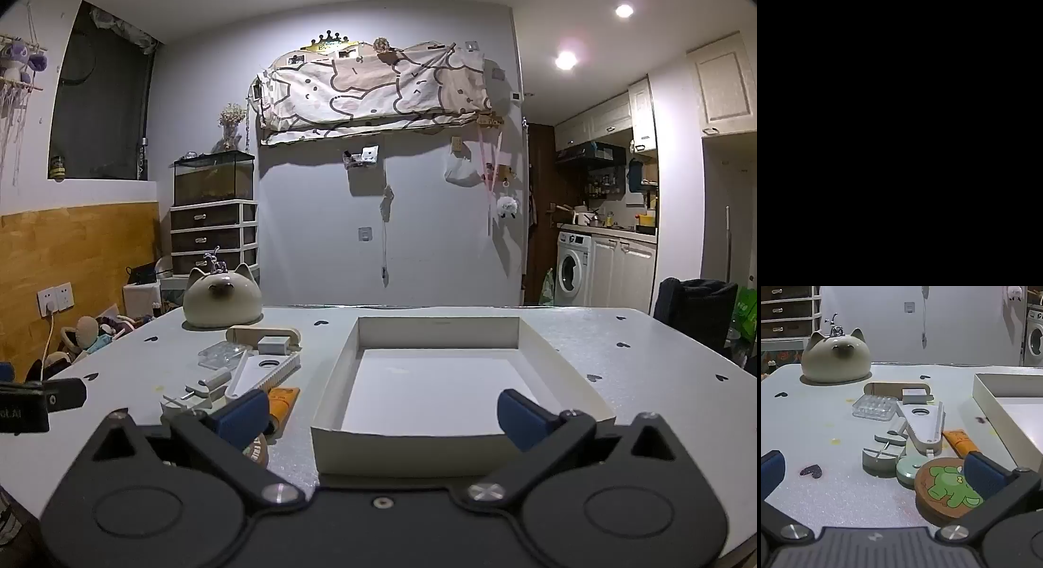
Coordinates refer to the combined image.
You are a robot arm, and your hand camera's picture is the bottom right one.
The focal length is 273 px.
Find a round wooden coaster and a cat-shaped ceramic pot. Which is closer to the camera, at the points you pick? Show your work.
Round wooden coaster: pixel (944, 492), depth ≈ 27.2 cm
Cat-shaped ceramic pot: pixel (836, 357), depth ≈ 63.0 cm
Compare the depths: 27.2 < 63.0
Closer: round wooden coaster
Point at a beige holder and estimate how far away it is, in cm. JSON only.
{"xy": [897, 388], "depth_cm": 55.5}
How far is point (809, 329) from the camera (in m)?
1.231
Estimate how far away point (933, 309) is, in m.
1.374
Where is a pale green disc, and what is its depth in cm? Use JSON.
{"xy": [910, 470], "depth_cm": 31.7}
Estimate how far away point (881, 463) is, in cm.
33.2
